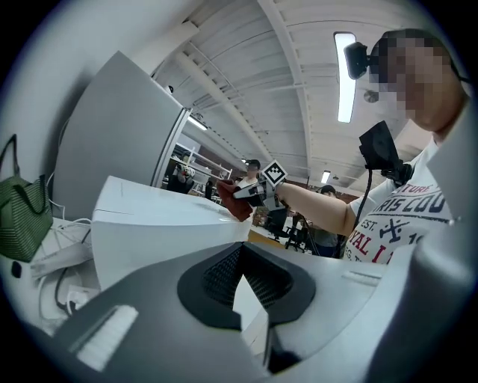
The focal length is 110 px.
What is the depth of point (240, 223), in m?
0.366
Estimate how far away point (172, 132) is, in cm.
56.7
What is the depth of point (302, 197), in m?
0.328
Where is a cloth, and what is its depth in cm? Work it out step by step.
Pixel: (240, 208)
Endpoints: (223, 180), (245, 219)
Apparent span = sqrt((245 - 223)^2 + (219 - 180)^2) = 45 px
True span: about 15.3 cm
Depth = focal length * true span / apparent span = 110 * 15.3 / 45 = 37.4 cm
